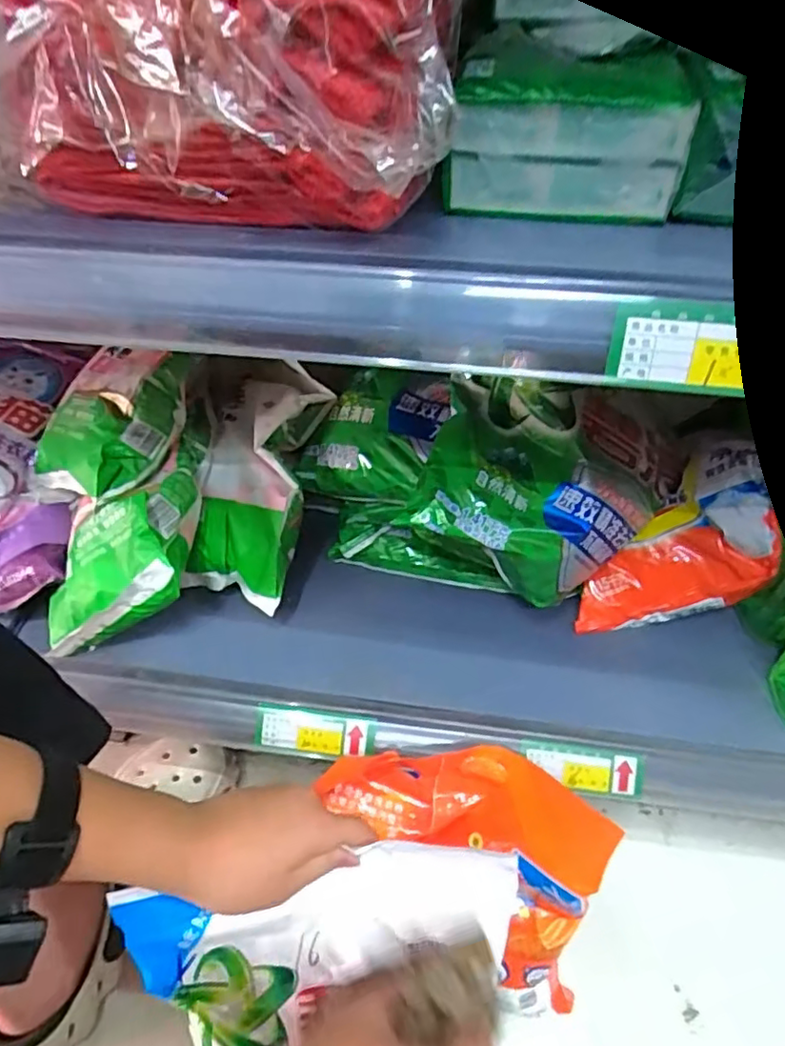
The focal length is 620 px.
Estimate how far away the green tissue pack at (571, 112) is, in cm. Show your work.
Endpoints: (454, 123), (696, 123)
Physical size ≈ 11.7 cm
Size in the image = 696 - 454 = 242 px
Depth = focal length * physical size / size in the image = 620 * 11.7 / 242 = 30.0 cm
